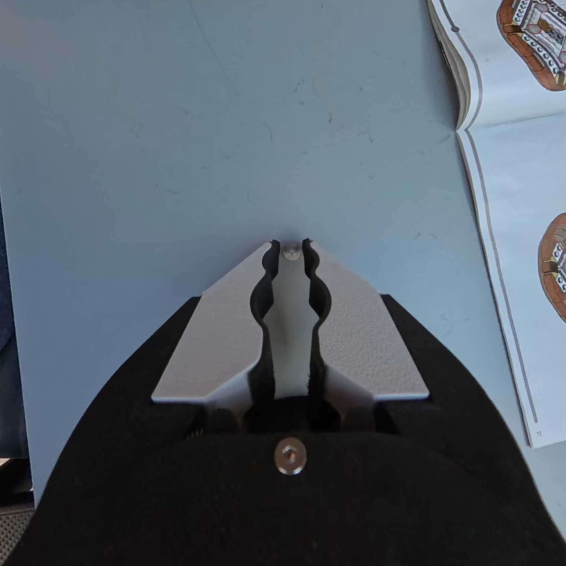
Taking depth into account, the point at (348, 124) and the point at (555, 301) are seventeen centimetres apart.
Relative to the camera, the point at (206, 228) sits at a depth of sixteen centimetres.
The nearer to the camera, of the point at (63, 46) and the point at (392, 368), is the point at (392, 368).
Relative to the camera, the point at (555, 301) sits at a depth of sixteen centimetres.
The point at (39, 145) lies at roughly sixteen centimetres from the camera.
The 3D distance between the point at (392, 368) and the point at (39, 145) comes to twenty-one centimetres.
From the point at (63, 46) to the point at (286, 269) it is eighteen centimetres.
